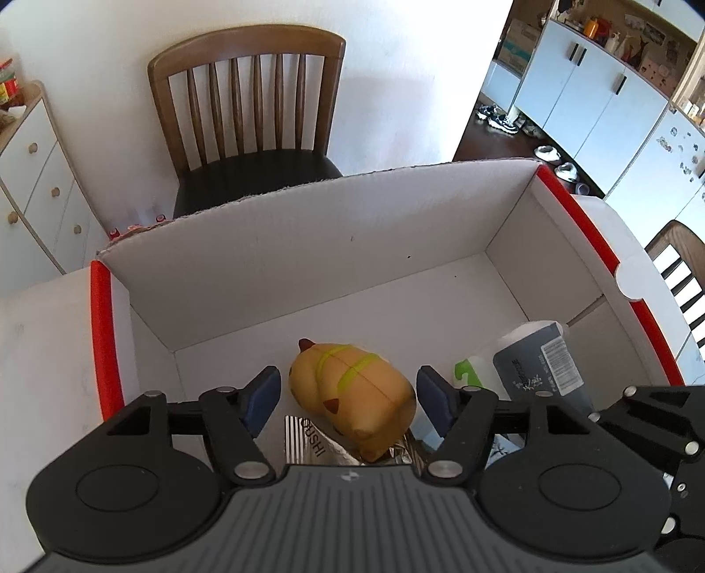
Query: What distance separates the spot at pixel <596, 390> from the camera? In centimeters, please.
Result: 19.2
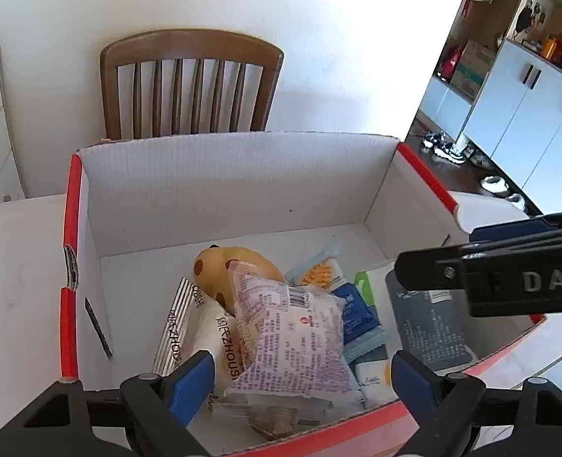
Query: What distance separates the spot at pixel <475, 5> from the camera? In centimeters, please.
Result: 217.6
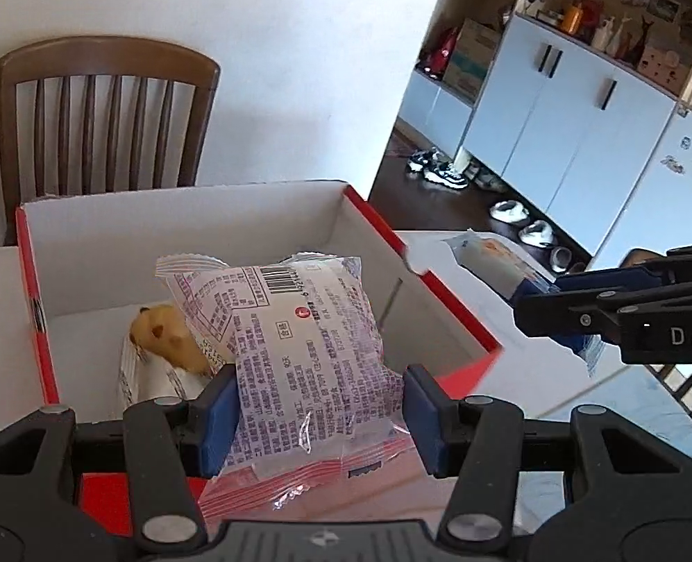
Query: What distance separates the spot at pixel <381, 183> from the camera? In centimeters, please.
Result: 256.3
